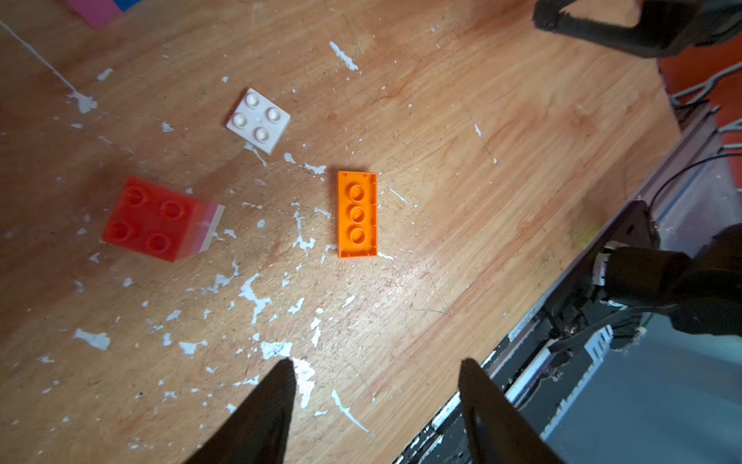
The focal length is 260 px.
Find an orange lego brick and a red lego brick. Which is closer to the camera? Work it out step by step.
Orange lego brick: at (356, 184), depth: about 20.3 cm
Red lego brick: at (163, 224), depth: about 12.8 cm
Depths: 12.8 < 20.3
Closer: red lego brick
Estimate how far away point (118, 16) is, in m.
0.164
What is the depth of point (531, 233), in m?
0.276
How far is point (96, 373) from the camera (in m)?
0.166
